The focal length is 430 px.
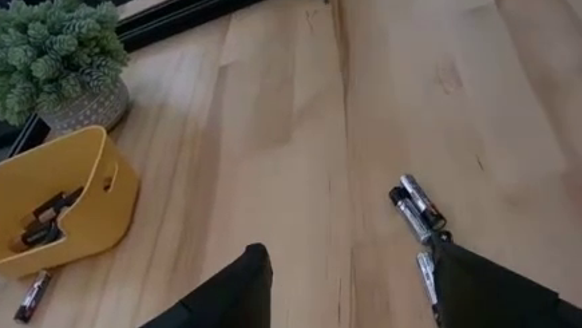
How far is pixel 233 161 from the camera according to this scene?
37.1cm

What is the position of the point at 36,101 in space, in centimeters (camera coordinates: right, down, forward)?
(-24.1, -5.9, 42.1)

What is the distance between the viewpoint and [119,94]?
1.574 feet

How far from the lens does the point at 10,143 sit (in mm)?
2640

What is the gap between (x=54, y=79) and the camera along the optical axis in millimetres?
425

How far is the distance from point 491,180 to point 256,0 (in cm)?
40.0

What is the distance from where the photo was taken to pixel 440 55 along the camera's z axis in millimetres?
352

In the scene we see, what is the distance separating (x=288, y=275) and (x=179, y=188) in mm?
149

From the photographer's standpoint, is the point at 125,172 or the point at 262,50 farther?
the point at 262,50

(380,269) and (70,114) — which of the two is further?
(70,114)

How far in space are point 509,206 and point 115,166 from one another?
0.982ft

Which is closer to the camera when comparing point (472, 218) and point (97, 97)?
point (472, 218)

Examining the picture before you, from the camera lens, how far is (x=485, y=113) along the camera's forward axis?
294mm

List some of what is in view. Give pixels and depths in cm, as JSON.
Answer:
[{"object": "yellow tray", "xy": [35, 206], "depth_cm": 42.4}]

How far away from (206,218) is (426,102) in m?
0.190

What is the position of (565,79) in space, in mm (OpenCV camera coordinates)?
(184, -56, 285)

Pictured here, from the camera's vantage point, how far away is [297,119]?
14.63 inches

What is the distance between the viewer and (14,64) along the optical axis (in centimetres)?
40.5
